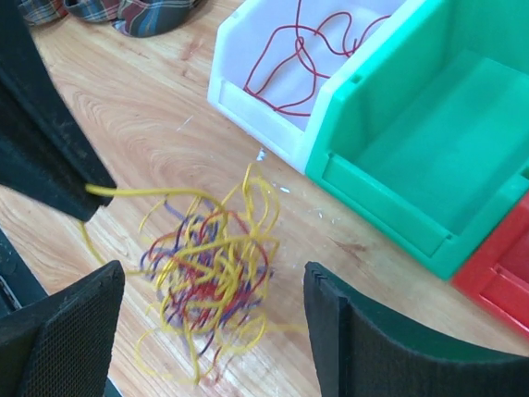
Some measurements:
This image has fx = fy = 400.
Which half of the photo would a careless crop have to discard to lose the part of the empty green bin at [360, 176], left or right?
right

If the camera pans left, does the empty green bin at [360, 176] leave the frame earlier or later than whatever is at the centre right now?
earlier

